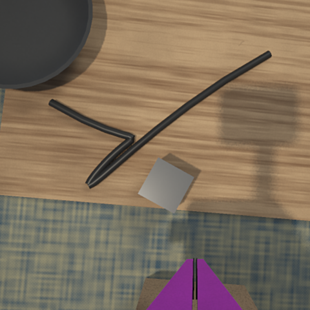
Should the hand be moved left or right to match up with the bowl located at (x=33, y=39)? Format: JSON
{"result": "left"}
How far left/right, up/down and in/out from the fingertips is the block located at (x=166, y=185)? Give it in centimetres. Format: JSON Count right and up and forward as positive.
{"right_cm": -2.0, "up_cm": 1.5, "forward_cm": 6.0}
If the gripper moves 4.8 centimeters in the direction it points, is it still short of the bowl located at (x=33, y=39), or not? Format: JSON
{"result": true}
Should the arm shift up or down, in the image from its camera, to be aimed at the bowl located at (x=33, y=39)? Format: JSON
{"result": "up"}
